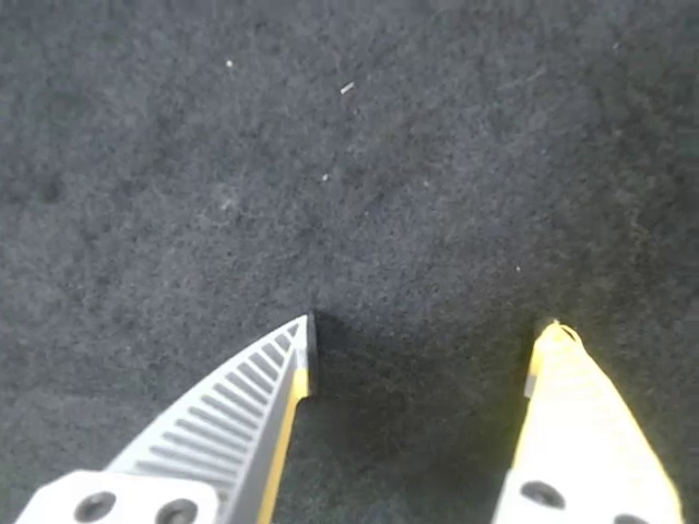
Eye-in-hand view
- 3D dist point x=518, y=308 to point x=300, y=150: 0.067 m
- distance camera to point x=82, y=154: 0.122 m
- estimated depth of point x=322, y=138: 0.118 m
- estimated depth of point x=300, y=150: 0.119 m
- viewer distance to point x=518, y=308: 0.125 m
